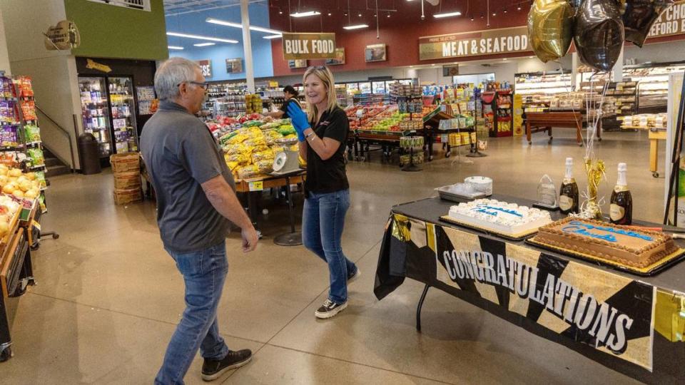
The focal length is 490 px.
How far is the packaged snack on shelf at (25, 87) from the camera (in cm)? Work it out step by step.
Edge pixels: (25, 76), (25, 97)
True span ~ 33.3 cm
Apparent span = 97 - 76 = 21 px
Depth = focal length * true span / apparent span = 490 * 33.3 / 21 = 777.0 cm
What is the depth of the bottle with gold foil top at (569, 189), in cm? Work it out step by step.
Edge pixels: (569, 157), (568, 214)
True span ~ 29.5 cm
Apparent span = sqrt((569 - 568)**2 + (214 - 157)**2) = 57 px
Depth = focal length * true span / apparent span = 490 * 29.5 / 57 = 253.6 cm
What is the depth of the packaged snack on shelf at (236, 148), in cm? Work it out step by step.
Edge pixels: (224, 149), (252, 148)
True span ~ 31.3 cm
Apparent span = sqrt((252 - 224)**2 + (149 - 148)**2) = 28 px
Depth = focal length * true span / apparent span = 490 * 31.3 / 28 = 547.8 cm
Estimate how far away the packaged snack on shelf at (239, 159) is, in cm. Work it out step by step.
Edge pixels: (225, 159), (251, 158)
True span ~ 28.7 cm
Apparent span = sqrt((251 - 225)**2 + (159 - 158)**2) = 26 px
Depth = focal length * true span / apparent span = 490 * 28.7 / 26 = 540.9 cm
